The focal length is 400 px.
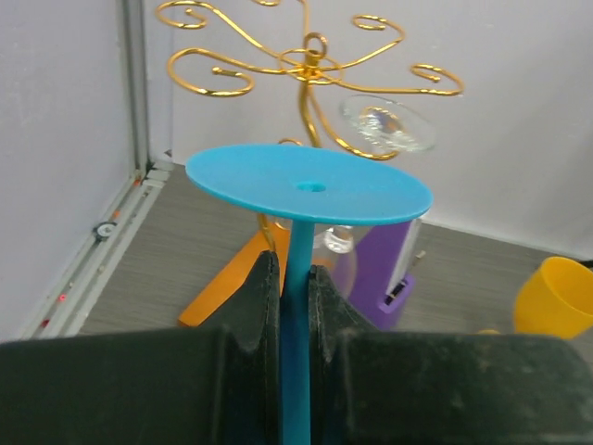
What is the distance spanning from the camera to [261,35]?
0.576 meters

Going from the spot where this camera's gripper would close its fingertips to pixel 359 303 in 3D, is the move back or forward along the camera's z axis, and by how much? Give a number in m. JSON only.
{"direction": "forward", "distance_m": 0.360}

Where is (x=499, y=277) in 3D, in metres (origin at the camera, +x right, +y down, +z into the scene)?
(0.348, 0.094, 0.670)

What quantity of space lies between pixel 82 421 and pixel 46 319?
22.04 inches

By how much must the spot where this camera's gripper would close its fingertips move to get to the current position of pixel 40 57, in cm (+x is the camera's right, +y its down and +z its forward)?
(-26.2, -18.6, 26.3)

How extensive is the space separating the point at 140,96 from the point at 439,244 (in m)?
0.560

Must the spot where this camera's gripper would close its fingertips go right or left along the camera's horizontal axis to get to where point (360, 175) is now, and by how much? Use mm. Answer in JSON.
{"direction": "right", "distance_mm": 21}

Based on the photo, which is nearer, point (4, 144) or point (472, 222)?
point (4, 144)

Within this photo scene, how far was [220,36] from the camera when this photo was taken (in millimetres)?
583

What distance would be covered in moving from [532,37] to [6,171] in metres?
0.659

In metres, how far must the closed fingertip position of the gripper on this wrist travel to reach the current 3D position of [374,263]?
0.342

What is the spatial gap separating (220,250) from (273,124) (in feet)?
0.757

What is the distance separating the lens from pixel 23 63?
1.279 feet

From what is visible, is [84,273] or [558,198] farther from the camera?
[558,198]

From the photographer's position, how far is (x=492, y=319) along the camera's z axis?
598 millimetres

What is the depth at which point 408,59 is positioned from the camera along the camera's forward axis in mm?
575

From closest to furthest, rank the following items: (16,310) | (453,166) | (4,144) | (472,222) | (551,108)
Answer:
(4,144) → (16,310) → (551,108) → (453,166) → (472,222)

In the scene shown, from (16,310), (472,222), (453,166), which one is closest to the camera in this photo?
(16,310)

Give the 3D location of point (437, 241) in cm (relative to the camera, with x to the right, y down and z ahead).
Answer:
(25.3, 3.4, 70.7)

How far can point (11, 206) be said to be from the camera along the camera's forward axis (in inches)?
16.58

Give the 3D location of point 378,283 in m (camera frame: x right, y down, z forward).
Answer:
(0.100, 0.074, 0.484)

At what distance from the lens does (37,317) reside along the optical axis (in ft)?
1.652

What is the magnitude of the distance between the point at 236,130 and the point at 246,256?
0.237m

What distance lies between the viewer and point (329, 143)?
67.9 cm

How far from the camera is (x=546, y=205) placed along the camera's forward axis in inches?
28.07

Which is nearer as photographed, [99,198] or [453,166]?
[99,198]
